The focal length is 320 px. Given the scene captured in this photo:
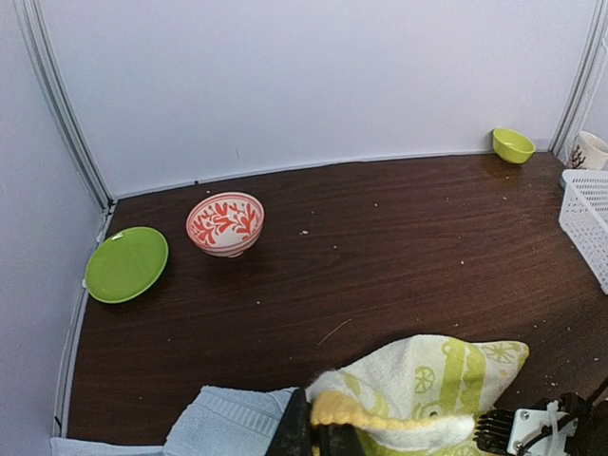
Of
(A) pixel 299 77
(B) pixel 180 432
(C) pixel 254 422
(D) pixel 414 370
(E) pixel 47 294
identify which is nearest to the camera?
(B) pixel 180 432

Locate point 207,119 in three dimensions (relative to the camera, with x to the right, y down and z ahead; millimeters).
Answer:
(-193, -218, 542)

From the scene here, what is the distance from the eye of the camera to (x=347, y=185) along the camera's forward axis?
1.919ft

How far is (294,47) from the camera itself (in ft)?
1.575

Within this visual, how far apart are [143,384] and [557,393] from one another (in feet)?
1.732

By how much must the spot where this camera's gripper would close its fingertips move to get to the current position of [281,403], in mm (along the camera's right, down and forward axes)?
(-32, 113, 198)

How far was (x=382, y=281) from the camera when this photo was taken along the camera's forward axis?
17.21 inches

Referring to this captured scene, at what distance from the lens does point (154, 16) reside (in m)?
0.386

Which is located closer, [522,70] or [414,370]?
[414,370]

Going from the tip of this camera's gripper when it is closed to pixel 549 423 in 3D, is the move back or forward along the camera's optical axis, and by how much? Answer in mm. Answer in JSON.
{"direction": "forward", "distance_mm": 84}

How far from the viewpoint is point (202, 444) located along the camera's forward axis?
0.240 m

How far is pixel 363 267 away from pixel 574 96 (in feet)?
2.600

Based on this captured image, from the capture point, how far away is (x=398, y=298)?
0.416m

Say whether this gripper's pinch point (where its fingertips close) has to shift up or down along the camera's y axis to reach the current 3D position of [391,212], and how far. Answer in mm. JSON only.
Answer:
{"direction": "up", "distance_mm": 96}

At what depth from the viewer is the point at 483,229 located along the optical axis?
0.504 metres

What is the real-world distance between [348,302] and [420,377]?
14.0 cm

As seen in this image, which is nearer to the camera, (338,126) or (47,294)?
(47,294)

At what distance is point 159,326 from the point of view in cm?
38.6

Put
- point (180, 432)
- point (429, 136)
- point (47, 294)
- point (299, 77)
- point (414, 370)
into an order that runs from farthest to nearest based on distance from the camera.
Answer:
point (429, 136) → point (299, 77) → point (47, 294) → point (414, 370) → point (180, 432)

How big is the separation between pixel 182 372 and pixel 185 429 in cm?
10.8

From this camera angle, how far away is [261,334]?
15.04 inches

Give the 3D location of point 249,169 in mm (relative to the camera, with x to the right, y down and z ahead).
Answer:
(-129, -140, 638)

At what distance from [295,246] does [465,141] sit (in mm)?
501

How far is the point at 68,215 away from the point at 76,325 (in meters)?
0.204

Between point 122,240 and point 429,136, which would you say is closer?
point 122,240

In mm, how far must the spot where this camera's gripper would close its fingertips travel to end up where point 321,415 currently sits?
18

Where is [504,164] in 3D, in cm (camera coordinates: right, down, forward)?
(45.7, -17.3, 65.2)
